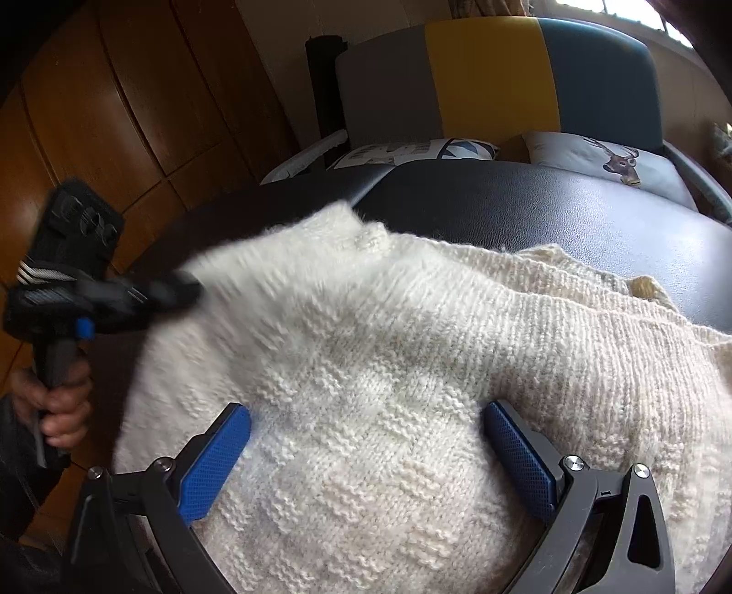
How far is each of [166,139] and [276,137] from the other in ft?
1.97

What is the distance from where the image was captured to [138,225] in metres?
0.80

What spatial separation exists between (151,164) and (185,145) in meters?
0.17

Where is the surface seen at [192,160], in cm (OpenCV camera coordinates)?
(-73.5, -67.2, 90.7)

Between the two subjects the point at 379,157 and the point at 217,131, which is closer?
the point at 379,157

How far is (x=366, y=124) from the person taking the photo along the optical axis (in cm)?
86.5

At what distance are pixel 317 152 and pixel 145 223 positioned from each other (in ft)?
2.41

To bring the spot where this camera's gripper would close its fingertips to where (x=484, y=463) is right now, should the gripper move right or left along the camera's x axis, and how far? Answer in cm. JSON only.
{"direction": "right", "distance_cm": 4.4}

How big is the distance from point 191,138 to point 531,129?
1299 mm

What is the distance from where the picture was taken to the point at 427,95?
0.69 m

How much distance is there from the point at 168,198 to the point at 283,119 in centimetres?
75.8

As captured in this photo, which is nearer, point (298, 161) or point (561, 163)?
point (561, 163)

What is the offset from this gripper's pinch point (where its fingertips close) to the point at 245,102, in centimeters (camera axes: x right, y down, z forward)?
(-58.5, -109.3, 86.5)

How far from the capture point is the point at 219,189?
3.481 ft

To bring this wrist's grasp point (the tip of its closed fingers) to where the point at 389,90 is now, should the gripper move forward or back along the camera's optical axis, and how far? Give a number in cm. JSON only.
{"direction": "forward", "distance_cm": 60.8}

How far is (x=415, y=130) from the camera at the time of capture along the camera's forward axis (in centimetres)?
80.2

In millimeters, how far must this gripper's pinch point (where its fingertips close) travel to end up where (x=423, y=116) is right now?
962

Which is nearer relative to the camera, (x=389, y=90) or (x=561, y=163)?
(x=561, y=163)

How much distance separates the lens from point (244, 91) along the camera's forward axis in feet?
3.15

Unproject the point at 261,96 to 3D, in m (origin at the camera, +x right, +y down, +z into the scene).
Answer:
(-0.527, -1.135, 1.043)

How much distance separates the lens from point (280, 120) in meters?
1.19

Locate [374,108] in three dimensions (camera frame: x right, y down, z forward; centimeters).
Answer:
(3.7, -74.8, 80.8)

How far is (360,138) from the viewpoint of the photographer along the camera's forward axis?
0.92 metres

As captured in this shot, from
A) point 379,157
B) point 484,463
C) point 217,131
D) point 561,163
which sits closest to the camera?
point 484,463

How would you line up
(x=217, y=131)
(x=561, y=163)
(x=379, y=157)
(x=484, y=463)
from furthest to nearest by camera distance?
1. (x=217, y=131)
2. (x=379, y=157)
3. (x=561, y=163)
4. (x=484, y=463)

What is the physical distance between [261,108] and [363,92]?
64.7cm

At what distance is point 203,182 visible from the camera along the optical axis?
98.5cm
